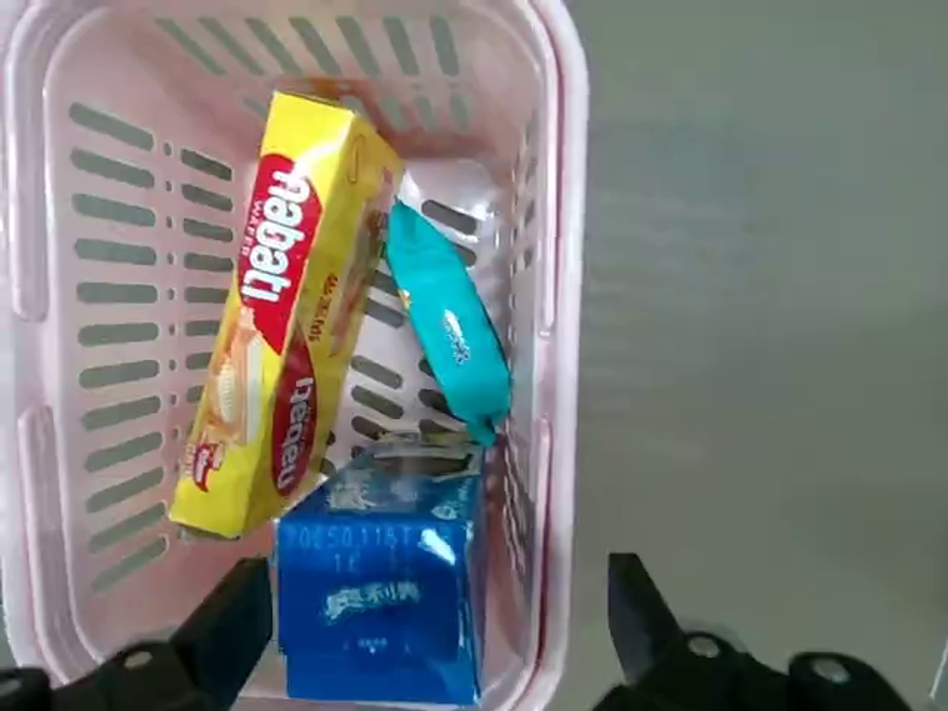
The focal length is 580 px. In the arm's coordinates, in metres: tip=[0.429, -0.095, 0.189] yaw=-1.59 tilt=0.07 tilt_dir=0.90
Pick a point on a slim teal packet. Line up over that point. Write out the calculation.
Slim teal packet: pixel (436, 288)
Spot straight below the gripper: (449, 540)
Gap right in the image ≈ -0.019 m
Gap up in the image ≈ 0.080 m
Image right, in the arm's axes = (cos(yaw), sin(yaw)) = (cos(-1.59), sin(-1.59)) = (-0.019, -1.000)
Image up, in the arm's axes = (-sin(yaw), cos(yaw)) = (1.000, -0.019)
Move = gap right × image right + gap up × image up = -0.019 × (-0.019, -1.000) + 0.080 × (1.000, -0.019) = (0.080, 0.017) m
Target = tip + move = (0.429, -0.095) + (0.080, 0.017) = (0.509, -0.078) m
Distance to move = √(0.080² + 0.017²) = 0.082 m
Lined up already (within 0.02 m)? 0.082 ≥ 0.02, so no
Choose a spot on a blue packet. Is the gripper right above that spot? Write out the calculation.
Blue packet: pixel (382, 548)
Spot straight below the gripper: (449, 540)
Gap right in the image ≈ -0.019 m
Gap up in the image ≈ -0.002 m
Image right, in the arm's axes = (cos(yaw), sin(yaw)) = (cos(-1.59), sin(-1.59)) = (-0.019, -1.000)
Image up, in the arm's axes = (-sin(yaw), cos(yaw)) = (1.000, -0.019)
Move = gap right × image right + gap up × image up = -0.019 × (-0.019, -1.000) + (-0.002) × (1.000, -0.019) = (-0.002, 0.019) m
Target = tip + move = (0.429, -0.095) + (-0.002, 0.019) = (0.427, -0.076) m
Distance to move = √((-0.002)² + 0.019²) = 0.019 m
Lined up (within 0.02 m)? 0.019 < 0.02, so yes
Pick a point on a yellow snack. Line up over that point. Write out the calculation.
Yellow snack: pixel (328, 174)
Spot straight below the gripper: (449, 540)
Gap right in the image ≈ -0.058 m
Gap up in the image ≈ 0.126 m
Image right, in the arm's axes = (cos(yaw), sin(yaw)) = (cos(-1.59), sin(-1.59)) = (-0.019, -1.000)
Image up, in the arm's axes = (-sin(yaw), cos(yaw)) = (1.000, -0.019)
Move = gap right × image right + gap up × image up = -0.058 × (-0.019, -1.000) + 0.126 × (1.000, -0.019) = (0.127, 0.056) m
Target = tip + move = (0.429, -0.095) + (0.127, 0.056) = (0.556, -0.039) m
Distance to move = √(0.127² + 0.056²) = 0.139 m
Lined up already (within 0.02 m)? 0.139 ≥ 0.02, so no
